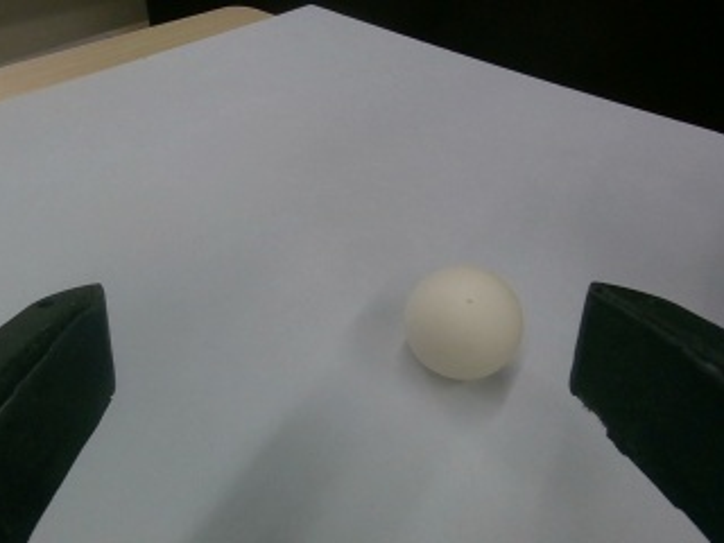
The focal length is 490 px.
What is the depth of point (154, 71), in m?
0.352
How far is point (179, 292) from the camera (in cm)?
20.3
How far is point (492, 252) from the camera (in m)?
0.233
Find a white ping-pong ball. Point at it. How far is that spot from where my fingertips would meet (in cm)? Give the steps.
Where the fingertips would meet: at (331, 304), depth ~ 11.4 cm
White ping-pong ball: at (464, 313), depth ~ 15.7 cm
Ahead = object depth - fingertip depth = 15.7 - 11.4 = 4.3 cm
Right of the fingertips ~ 4.6 cm
Down from the fingertips ~ 0.6 cm
Total distance = sqrt(ahead**2 + right**2 + down**2) = sqrt(4.3**2 + 4.6**2 + 0.6**2) = 6.3 cm
